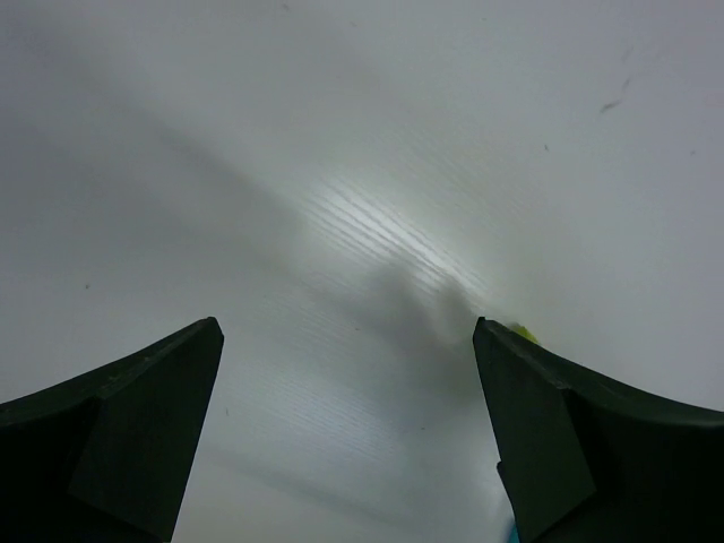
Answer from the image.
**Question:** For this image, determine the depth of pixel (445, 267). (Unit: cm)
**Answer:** About 32.9 centimetres.

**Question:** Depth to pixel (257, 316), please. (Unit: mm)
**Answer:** About 298 millimetres.

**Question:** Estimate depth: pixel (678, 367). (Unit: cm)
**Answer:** About 42.7 centimetres.

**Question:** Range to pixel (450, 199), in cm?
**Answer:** About 31.7 centimetres.

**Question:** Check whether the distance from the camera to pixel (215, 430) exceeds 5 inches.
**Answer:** Yes.

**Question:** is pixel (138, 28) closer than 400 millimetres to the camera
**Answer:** Yes.

